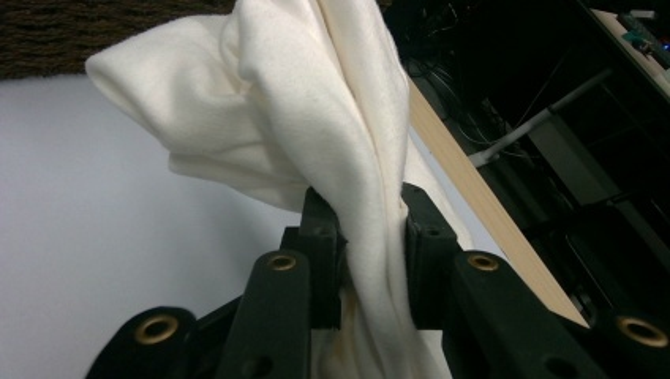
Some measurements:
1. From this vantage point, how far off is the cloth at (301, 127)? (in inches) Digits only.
3.2
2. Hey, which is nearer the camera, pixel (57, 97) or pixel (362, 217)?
pixel (362, 217)
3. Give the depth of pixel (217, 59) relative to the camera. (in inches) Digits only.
3.5
